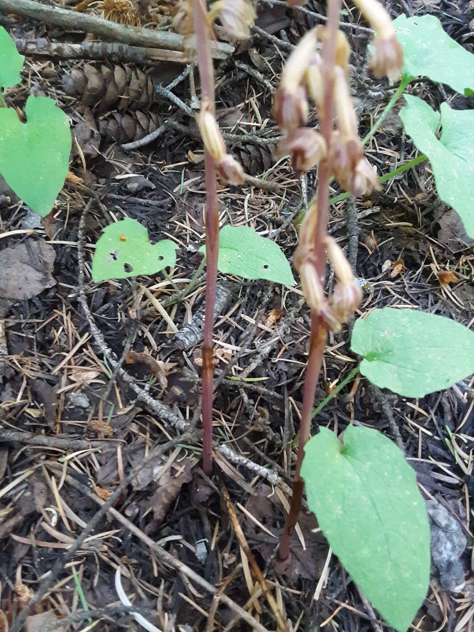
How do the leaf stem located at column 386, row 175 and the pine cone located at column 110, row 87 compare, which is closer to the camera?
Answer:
The leaf stem is the nearer one.
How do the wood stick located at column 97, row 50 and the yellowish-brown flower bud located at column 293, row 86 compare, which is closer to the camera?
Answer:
The yellowish-brown flower bud is the nearer one.
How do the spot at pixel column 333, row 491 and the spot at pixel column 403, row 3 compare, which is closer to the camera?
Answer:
The spot at pixel column 333, row 491 is the nearer one.
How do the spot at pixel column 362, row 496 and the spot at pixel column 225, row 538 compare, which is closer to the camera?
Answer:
The spot at pixel column 362, row 496 is the nearer one.
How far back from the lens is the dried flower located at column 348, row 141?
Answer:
About 13.8 centimeters.
